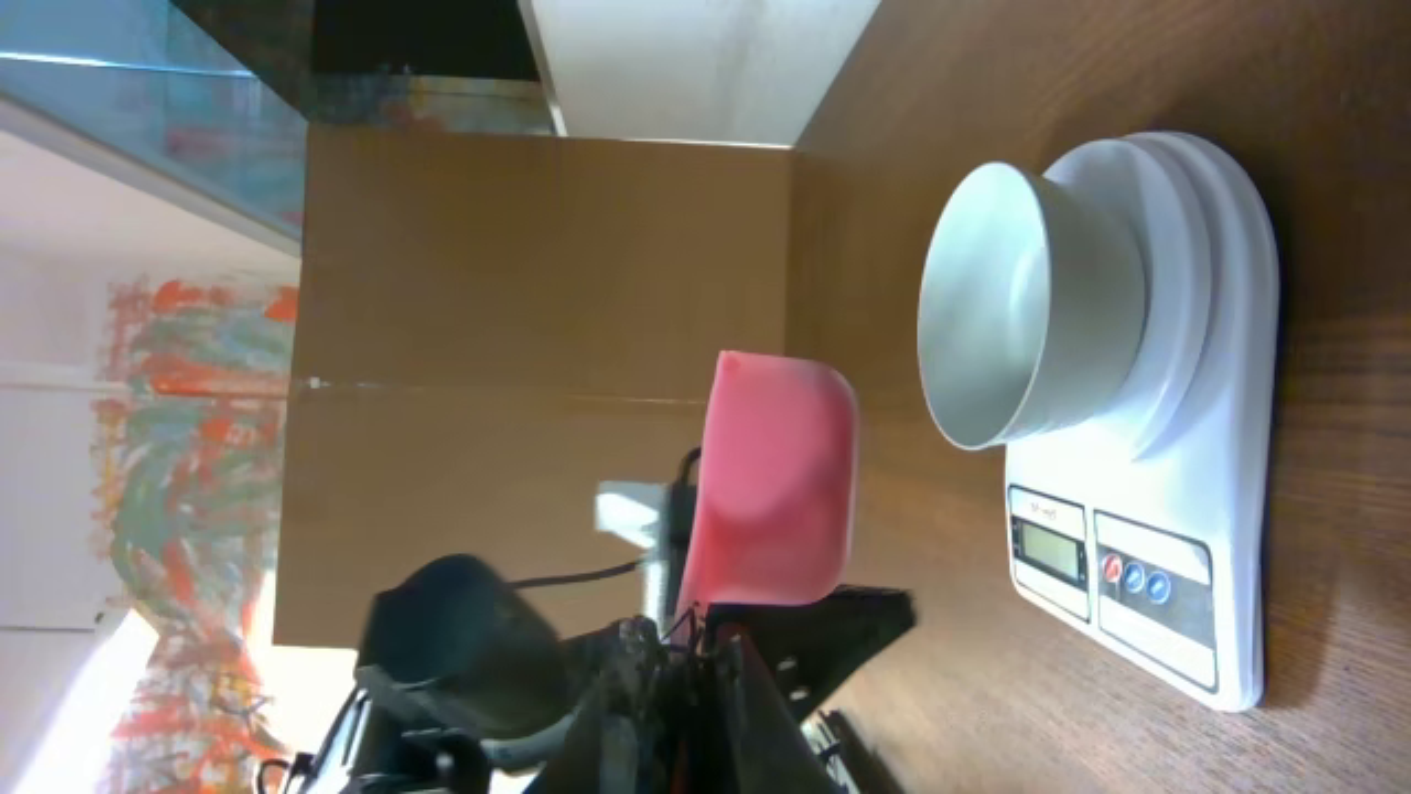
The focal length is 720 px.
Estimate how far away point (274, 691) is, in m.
2.533
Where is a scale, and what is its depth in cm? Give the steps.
Position in the image: (1134, 486)
Edge pixels: (1130, 659), (1152, 132)
Size in pixels = √((1152 − 1130)² + (659 − 132)²) = 527 px
Real size ≈ 21.7 cm
Distance from the camera = focal length × real size / size in pixels = 720 × 21.7 / 527 = 29.6 cm
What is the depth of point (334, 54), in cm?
110.1
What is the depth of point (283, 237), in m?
1.981
